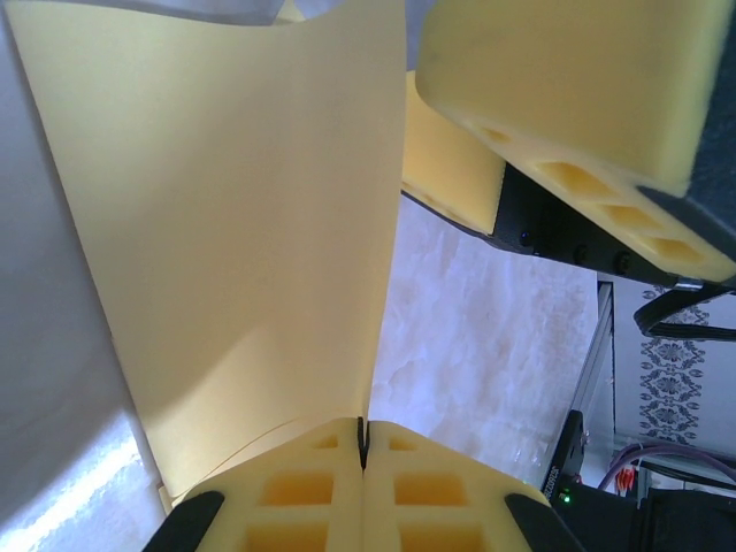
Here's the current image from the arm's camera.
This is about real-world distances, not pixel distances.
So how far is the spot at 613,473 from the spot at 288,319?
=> It comes to 0.695 metres.
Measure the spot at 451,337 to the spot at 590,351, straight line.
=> Roughly 0.362 metres in a straight line.
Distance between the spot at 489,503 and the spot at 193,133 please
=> Somewhere around 0.095 metres.
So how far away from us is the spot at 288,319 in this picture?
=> The camera is 0.133 metres from the spot at 288,319.
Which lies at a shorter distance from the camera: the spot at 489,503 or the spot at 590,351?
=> Closer: the spot at 489,503
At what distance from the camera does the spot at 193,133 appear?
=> Around 0.104 metres.
